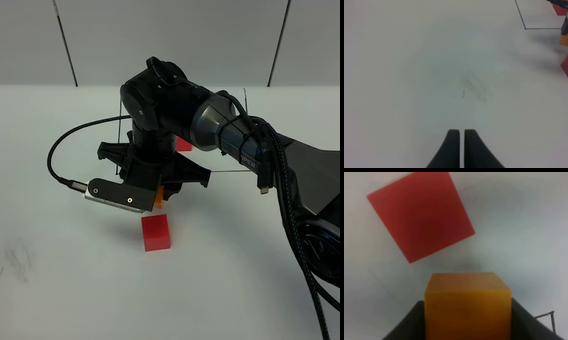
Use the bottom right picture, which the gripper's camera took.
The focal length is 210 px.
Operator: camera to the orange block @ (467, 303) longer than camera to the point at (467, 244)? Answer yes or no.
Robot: no
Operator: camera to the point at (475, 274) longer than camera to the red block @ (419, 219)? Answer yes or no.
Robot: yes
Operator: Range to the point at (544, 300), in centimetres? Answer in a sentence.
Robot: Seen from the camera, the point at (544, 300) lies at a depth of 19 cm.
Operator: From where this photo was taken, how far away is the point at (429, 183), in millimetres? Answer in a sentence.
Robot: From the lens, the point at (429, 183) is about 101 mm away.
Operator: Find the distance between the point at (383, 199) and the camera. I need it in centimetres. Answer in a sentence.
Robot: Looking through the camera, the point at (383, 199) is about 10 cm away.
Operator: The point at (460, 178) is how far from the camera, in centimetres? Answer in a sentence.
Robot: The point at (460, 178) has a depth from the camera of 14 cm.
